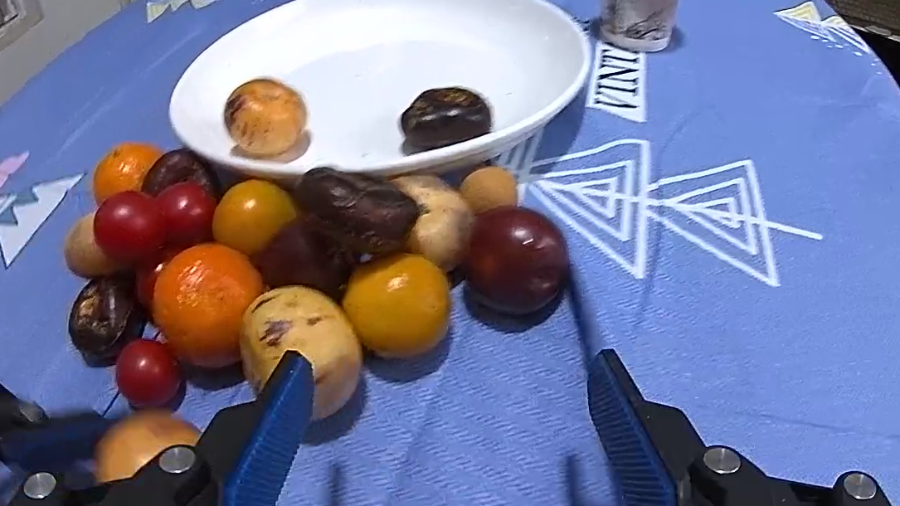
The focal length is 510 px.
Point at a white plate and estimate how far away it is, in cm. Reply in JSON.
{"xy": [517, 28], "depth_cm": 33.6}
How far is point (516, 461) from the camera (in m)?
0.15
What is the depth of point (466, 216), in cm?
20.1
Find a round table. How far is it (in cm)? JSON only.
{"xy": [824, 327], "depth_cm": 16.9}
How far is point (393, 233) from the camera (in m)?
0.16
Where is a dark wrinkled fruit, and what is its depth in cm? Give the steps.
Position in the image: (446, 117)
Opposite edges: (400, 125), (490, 108)
Span in the image = √((490 − 400)² + (125 − 108)²) = 92 px
Real span ≈ 4.4 cm
Depth = focal length × real span ÷ span in the image = 510 × 4.4 ÷ 92 = 24.4 cm
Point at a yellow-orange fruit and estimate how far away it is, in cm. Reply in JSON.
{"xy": [265, 117], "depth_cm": 23.6}
